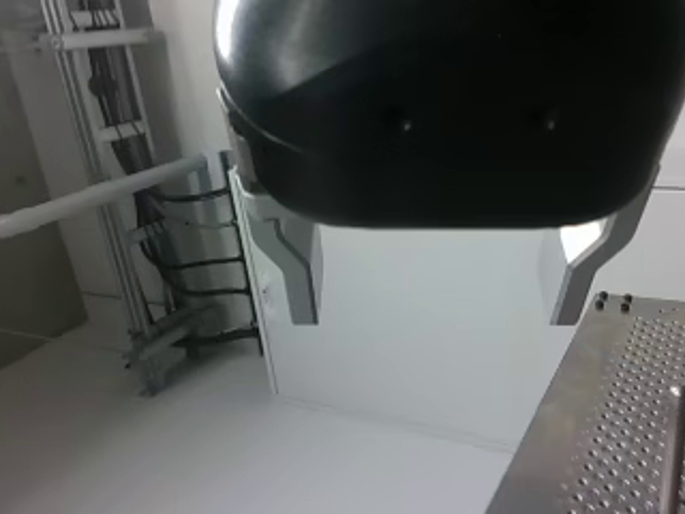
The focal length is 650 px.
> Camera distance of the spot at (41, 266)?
I'd say 249.0 cm.
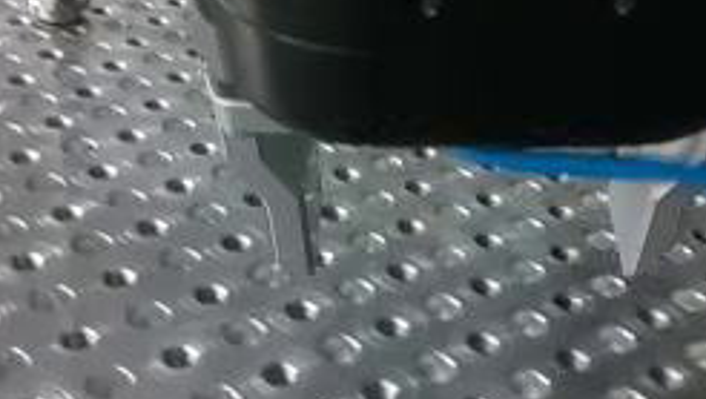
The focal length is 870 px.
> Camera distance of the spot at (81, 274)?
I'd say 19.3 cm.
